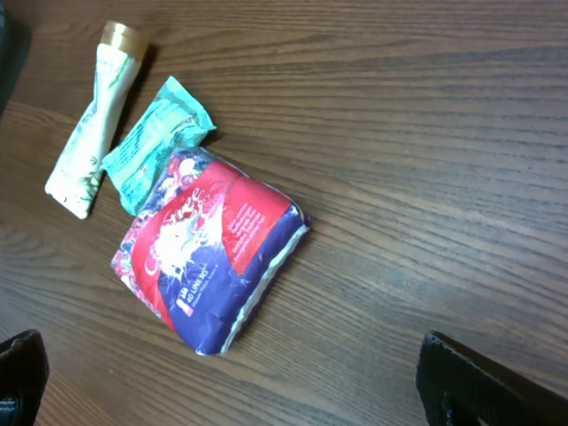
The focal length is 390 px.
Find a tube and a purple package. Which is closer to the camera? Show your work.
Tube: pixel (73, 181), depth ≈ 42.7 cm
Purple package: pixel (218, 230), depth ≈ 28.4 cm
Comparison: 28.4 < 42.7
Answer: purple package
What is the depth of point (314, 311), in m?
0.299
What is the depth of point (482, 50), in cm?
27.0
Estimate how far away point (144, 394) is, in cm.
36.4
